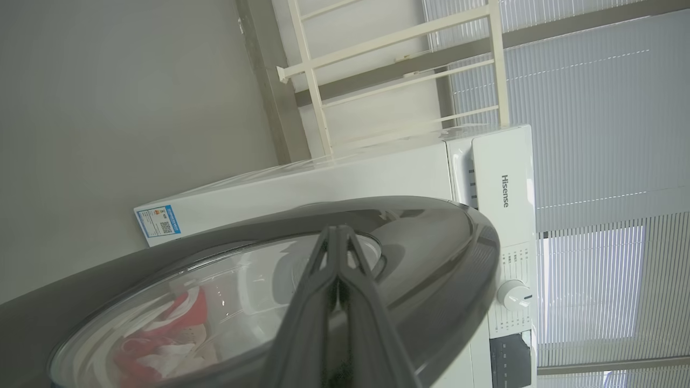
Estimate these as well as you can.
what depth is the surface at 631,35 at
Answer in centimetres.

112.8 centimetres

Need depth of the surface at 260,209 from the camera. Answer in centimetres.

49.5 centimetres

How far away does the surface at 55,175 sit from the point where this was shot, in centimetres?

48.1 centimetres

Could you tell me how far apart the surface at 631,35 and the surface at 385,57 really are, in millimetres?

1149 millimetres

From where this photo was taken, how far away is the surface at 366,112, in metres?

1.363 metres

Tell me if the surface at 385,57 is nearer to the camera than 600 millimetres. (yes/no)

no

